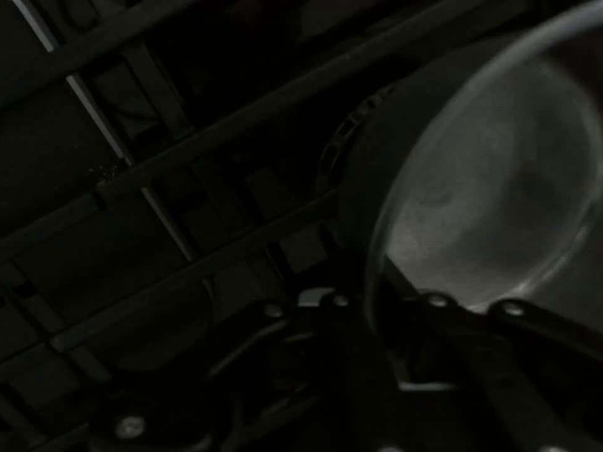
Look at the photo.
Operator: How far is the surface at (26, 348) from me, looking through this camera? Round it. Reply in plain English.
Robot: It's 22 cm away.
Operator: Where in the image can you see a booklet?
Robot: I don't see the booklet anywhere in the frame.
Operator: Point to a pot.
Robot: (451, 214)
